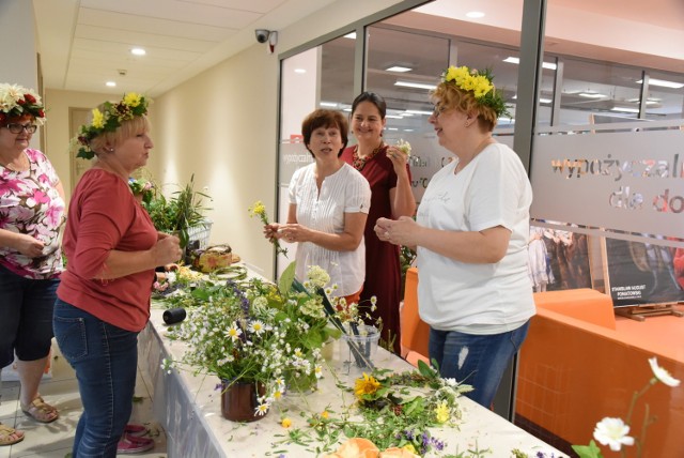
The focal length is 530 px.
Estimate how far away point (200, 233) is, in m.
3.21
